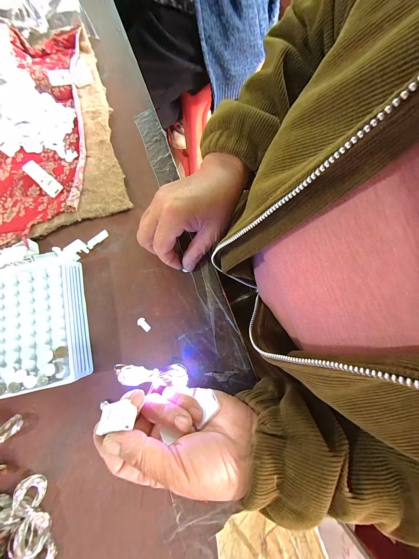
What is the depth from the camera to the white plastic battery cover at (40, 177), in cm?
28.7
